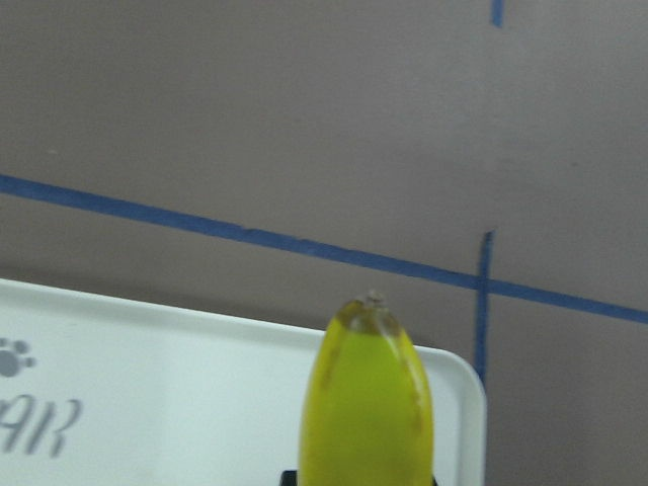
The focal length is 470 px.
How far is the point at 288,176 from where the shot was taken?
29.8 centimetres

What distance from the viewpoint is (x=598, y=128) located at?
1.260ft

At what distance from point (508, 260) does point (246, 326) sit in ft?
0.63

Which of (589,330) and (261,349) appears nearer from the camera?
(261,349)

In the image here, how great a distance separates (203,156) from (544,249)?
9.90 inches

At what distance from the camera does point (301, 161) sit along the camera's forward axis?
30.2 cm

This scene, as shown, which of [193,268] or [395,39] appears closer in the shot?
[193,268]

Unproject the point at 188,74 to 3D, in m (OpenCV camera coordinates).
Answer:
(-0.083, -0.105, 0.288)

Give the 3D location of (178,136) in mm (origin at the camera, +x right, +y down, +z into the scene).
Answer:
(-87, -65, 281)

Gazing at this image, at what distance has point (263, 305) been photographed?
28.1cm

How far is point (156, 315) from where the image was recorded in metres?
0.26

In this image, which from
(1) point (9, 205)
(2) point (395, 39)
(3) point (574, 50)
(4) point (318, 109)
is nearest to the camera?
(1) point (9, 205)

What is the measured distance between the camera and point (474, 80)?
35.3 centimetres

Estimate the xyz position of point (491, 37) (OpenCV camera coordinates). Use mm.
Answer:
(129, -161, 364)

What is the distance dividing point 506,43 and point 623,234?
0.583 ft

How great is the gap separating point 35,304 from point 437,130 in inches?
10.74

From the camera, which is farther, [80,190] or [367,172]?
[367,172]

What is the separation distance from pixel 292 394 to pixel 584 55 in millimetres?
361

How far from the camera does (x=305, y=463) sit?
0.15m

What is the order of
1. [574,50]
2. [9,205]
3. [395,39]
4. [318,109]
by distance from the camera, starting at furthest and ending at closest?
[574,50], [395,39], [318,109], [9,205]

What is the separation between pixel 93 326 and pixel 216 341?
6.5 centimetres

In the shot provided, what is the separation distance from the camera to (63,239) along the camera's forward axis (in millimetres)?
254

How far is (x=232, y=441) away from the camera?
0.26 meters
